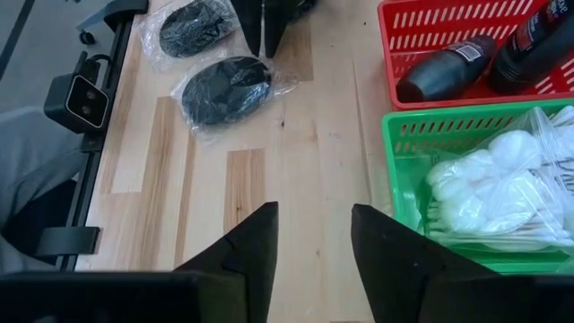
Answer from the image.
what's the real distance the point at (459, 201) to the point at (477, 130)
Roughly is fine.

6 cm

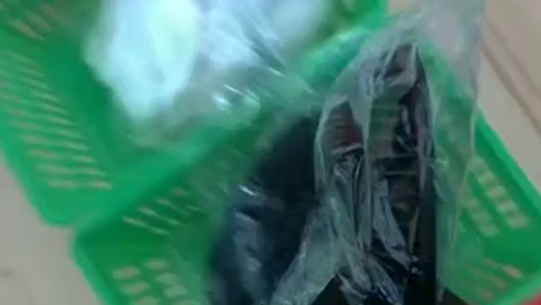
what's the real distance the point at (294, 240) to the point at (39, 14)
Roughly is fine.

16 cm

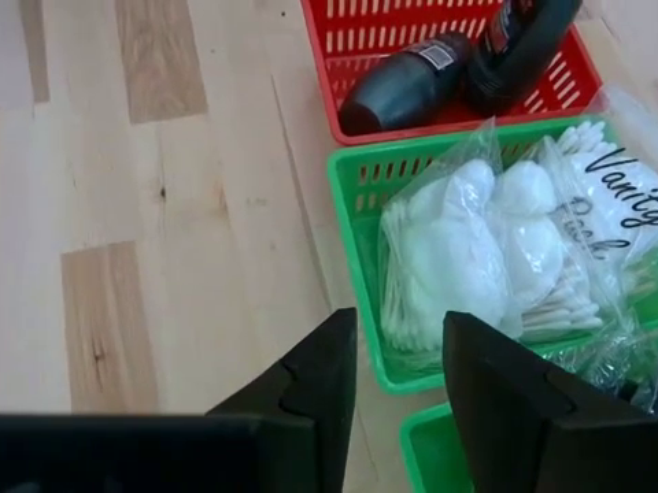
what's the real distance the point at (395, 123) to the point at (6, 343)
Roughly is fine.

23 cm

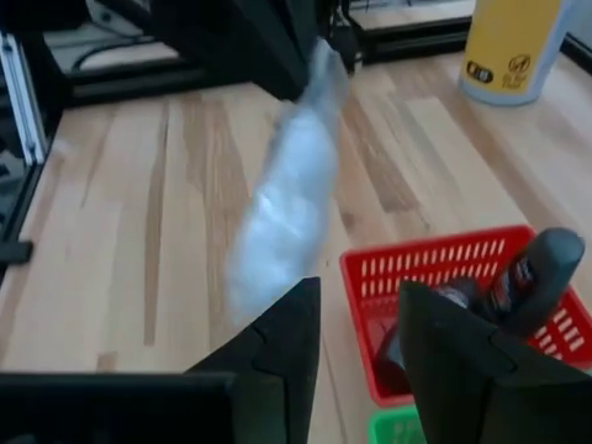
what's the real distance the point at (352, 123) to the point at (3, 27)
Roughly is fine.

39 cm

